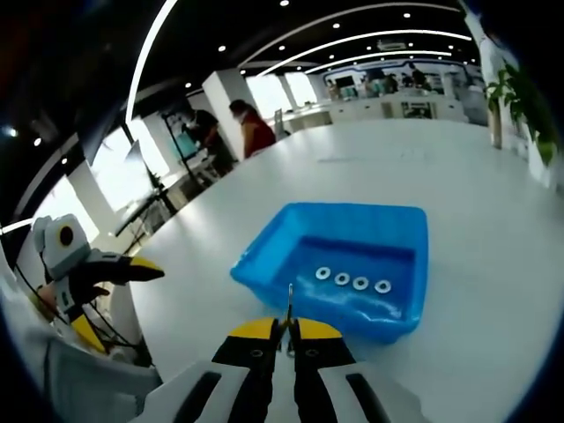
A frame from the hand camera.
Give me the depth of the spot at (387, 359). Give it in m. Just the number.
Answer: 0.10
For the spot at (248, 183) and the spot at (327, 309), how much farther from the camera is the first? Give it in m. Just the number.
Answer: 0.44
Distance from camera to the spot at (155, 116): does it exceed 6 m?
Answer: no
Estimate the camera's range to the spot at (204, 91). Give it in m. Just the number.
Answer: 3.45
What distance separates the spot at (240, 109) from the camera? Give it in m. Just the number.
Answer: 1.55
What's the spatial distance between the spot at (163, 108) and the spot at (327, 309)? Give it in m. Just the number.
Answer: 2.07
